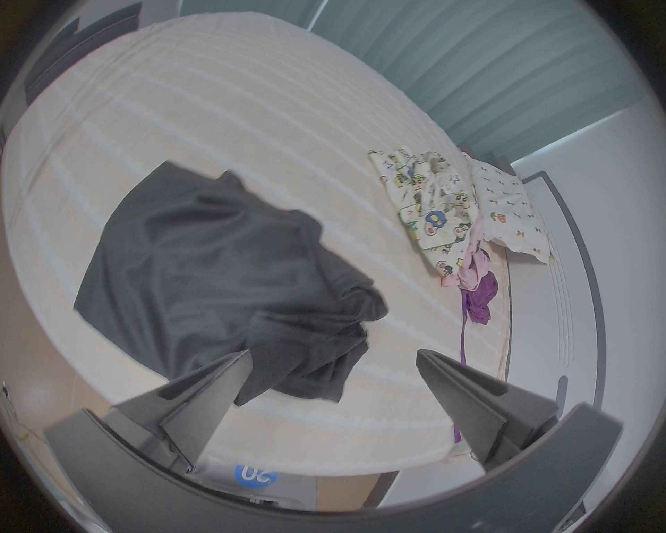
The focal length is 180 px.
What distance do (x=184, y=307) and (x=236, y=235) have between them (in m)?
0.083

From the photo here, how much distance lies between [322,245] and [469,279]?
1.230 ft

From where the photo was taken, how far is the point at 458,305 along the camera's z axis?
0.380 metres

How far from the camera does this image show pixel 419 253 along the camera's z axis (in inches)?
13.19

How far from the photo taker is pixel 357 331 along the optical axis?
19.1cm

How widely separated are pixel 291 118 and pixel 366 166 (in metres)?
0.167

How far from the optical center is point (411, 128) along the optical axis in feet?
1.756

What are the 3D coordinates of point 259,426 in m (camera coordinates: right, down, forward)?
(-0.077, 0.170, 0.143)

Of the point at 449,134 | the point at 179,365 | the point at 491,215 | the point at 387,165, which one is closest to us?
the point at 179,365

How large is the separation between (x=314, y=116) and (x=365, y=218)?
0.237 m

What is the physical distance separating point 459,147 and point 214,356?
179.0 cm

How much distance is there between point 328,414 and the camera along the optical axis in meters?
0.181

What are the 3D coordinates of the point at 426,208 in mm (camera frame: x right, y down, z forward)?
(179, -112, 312)

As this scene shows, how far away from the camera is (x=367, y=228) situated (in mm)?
279

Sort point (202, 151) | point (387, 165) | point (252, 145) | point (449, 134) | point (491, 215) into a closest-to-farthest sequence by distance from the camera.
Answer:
point (202, 151), point (252, 145), point (387, 165), point (491, 215), point (449, 134)

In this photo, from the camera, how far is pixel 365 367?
22.1 centimetres

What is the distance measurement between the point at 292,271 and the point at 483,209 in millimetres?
889

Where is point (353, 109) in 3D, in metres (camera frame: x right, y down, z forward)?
(0.055, -0.404, 0.372)

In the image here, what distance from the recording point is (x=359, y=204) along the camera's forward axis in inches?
11.15

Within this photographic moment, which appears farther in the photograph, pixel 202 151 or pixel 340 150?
pixel 340 150

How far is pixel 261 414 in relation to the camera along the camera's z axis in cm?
14.8

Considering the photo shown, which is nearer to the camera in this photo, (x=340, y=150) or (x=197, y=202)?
(x=197, y=202)

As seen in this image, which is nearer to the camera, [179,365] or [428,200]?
[179,365]
